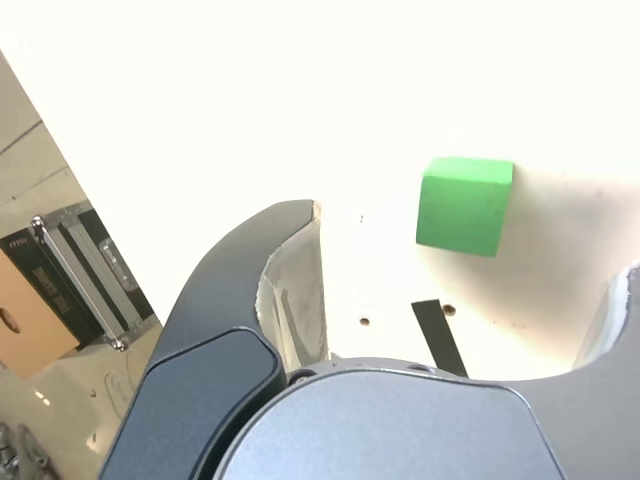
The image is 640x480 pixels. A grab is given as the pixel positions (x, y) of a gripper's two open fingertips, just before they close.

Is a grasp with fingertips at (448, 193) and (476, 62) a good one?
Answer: No

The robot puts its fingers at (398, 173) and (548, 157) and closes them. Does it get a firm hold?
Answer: Yes

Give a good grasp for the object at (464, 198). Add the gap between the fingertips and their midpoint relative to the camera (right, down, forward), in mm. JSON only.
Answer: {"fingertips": [[409, 189], [527, 204]], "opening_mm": 62, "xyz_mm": [81, -24, 212]}

